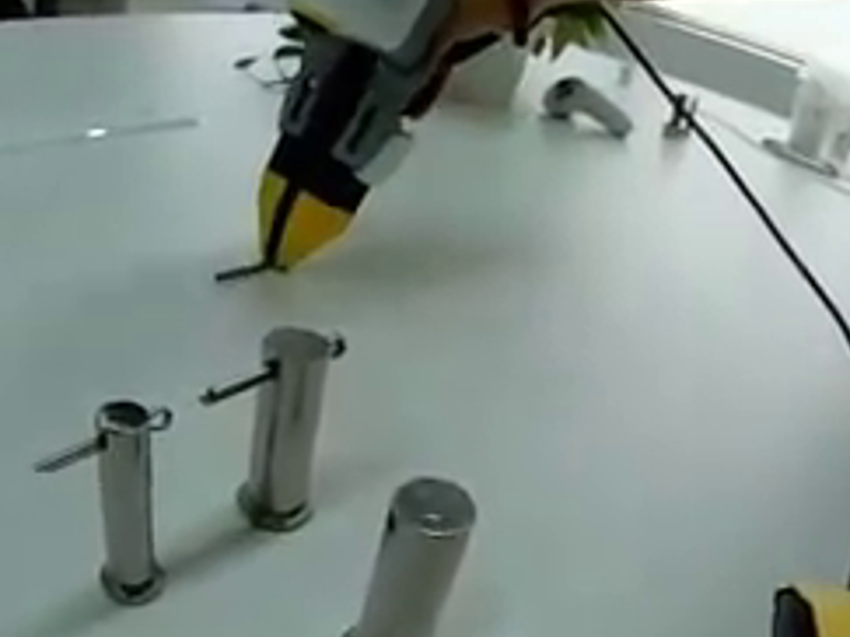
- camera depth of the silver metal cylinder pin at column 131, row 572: 188 millimetres.
